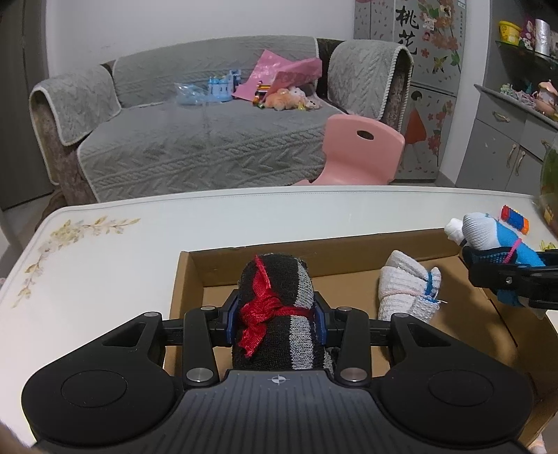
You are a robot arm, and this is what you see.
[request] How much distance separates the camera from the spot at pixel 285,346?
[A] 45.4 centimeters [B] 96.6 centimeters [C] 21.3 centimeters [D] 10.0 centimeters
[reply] [D] 10.0 centimeters
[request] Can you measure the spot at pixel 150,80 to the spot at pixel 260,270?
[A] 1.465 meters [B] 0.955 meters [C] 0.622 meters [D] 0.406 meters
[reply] [A] 1.465 meters
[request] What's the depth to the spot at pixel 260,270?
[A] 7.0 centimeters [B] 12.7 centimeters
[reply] [B] 12.7 centimeters
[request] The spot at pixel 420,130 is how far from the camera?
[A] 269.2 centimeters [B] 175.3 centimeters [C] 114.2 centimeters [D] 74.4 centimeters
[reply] [C] 114.2 centimeters
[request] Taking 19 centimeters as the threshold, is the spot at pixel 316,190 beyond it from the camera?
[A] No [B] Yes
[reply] [B] Yes
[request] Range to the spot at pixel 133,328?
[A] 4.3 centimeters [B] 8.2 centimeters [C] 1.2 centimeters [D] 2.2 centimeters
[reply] [B] 8.2 centimeters
